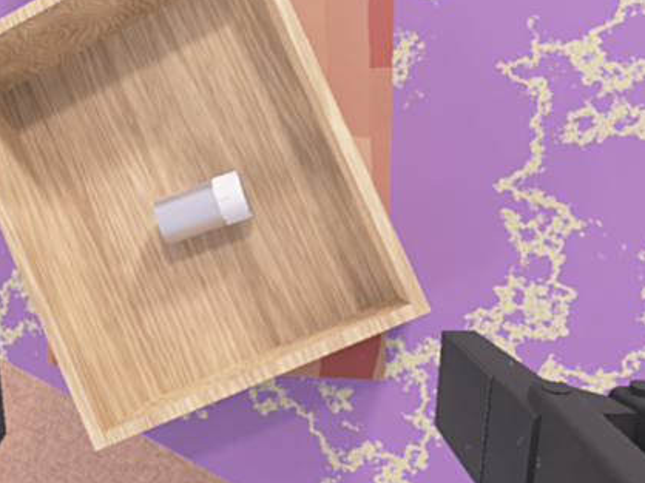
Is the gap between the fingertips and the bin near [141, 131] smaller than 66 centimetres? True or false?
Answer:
true
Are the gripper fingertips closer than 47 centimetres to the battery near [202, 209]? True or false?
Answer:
true
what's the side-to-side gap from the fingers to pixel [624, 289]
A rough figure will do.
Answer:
right by 27 centimetres
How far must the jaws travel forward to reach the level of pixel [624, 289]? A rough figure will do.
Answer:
25 centimetres
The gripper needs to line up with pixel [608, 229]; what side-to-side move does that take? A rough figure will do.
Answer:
right by 26 centimetres
